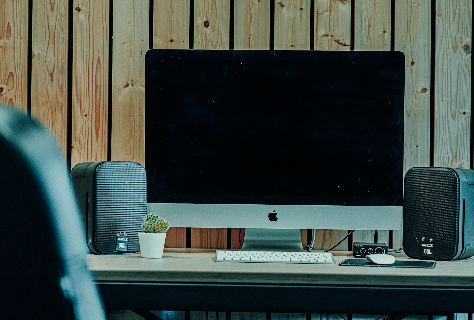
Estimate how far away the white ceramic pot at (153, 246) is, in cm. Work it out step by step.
Edge pixels: (138, 235), (166, 235)
Physical span: about 6.7 cm
Span in pixels = 166 - 138 = 28 px
Focal length: about 1280 px
Depth = focal length * physical span / span in pixels = 1280 * 6.7 / 28 = 306.3 cm
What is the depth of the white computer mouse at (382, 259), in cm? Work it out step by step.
Edge pixels: (366, 258), (395, 258)
Physical span: about 6.8 cm
Span in pixels = 395 - 366 = 29 px
Depth = focal length * physical span / span in pixels = 1280 * 6.8 / 29 = 300.1 cm
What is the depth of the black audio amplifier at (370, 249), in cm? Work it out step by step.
Edge pixels: (352, 249), (387, 250)
Physical span: about 8.6 cm
Span in pixels = sqrt((387 - 352)^2 + (250 - 249)^2) = 35 px
Depth = focal length * physical span / span in pixels = 1280 * 8.6 / 35 = 314.5 cm
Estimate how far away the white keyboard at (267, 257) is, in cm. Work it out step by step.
Edge pixels: (215, 255), (333, 257)
Physical span: about 27.7 cm
Span in pixels = sqrt((333 - 215)^2 + (257 - 255)^2) = 118 px
Depth = focal length * physical span / span in pixels = 1280 * 27.7 / 118 = 300.5 cm
